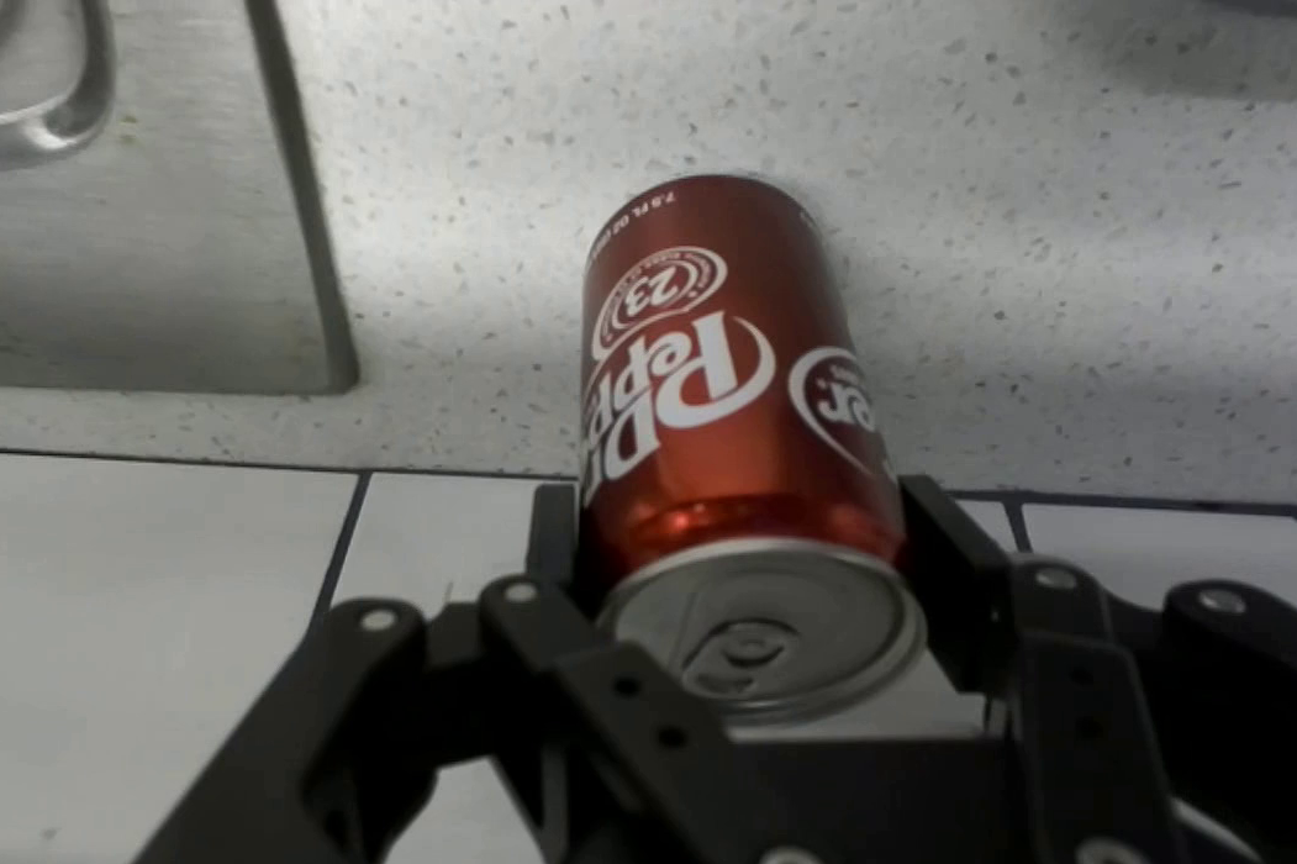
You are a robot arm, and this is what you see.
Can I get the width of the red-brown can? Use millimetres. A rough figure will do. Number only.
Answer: 51
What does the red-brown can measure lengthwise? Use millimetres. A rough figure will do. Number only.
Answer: 113
